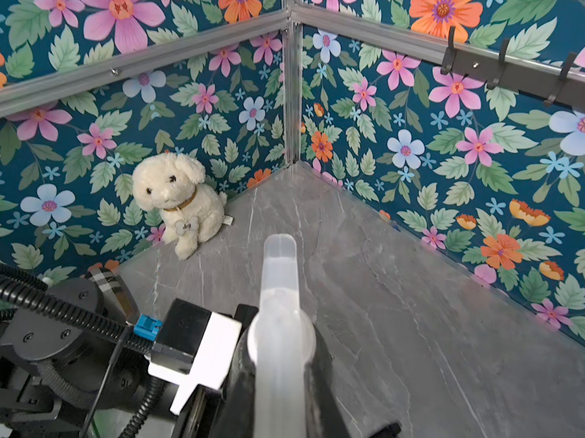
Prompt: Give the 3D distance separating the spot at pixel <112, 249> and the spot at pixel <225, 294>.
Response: 31.3 cm

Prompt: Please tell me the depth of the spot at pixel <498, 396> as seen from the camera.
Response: 55.2 cm

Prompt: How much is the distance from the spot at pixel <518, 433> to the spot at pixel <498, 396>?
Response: 5.0 cm

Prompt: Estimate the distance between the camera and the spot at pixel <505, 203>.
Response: 60.1 cm

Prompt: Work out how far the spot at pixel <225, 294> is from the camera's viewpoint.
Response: 66.3 cm

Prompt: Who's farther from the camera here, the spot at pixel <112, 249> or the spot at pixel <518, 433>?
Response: the spot at pixel <112, 249>

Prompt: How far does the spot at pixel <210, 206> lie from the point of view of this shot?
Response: 73.3 cm

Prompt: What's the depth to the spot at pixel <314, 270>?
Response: 71.2 cm

